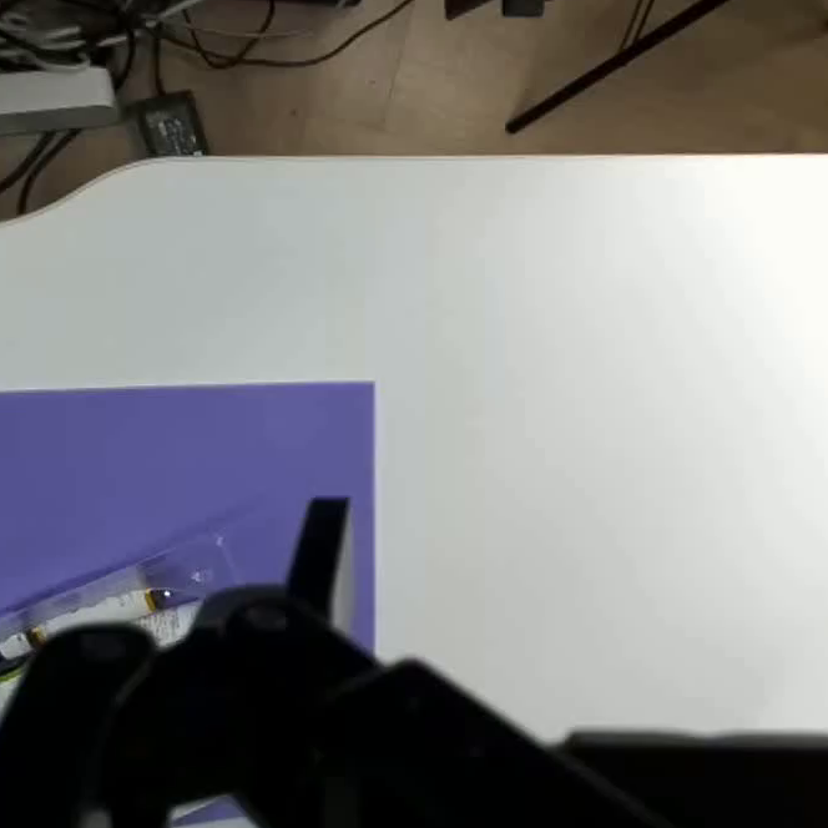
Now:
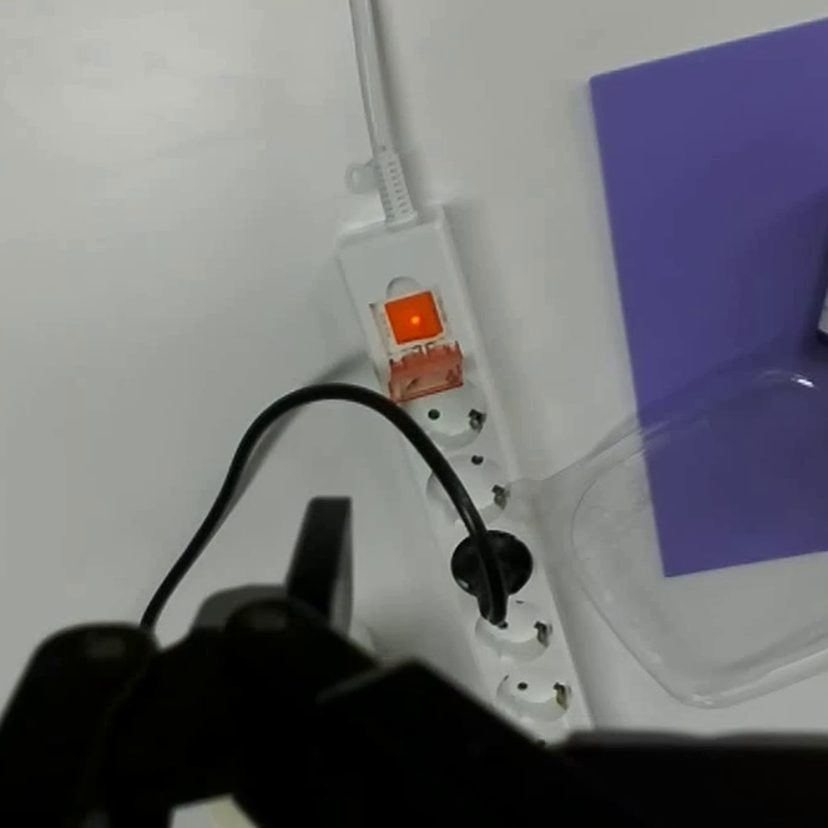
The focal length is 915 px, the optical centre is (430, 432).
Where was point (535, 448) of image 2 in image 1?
out of view
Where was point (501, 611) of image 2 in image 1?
out of view
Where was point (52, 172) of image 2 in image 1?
out of view
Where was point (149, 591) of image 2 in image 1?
out of view
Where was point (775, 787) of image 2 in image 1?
on the gripper
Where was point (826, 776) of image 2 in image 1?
on the gripper
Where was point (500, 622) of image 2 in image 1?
out of view
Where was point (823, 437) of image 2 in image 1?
out of view
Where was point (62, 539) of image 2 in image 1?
out of view
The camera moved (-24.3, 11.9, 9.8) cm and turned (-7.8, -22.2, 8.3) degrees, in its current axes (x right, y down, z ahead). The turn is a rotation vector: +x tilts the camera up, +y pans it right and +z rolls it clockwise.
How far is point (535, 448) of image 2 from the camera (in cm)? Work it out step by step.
Match in image 1: out of view, so can't triangulate
Estimated depth ~ 47.1 cm
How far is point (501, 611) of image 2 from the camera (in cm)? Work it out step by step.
Match in image 1: out of view, so can't triangulate
Estimated depth ~ 45.1 cm
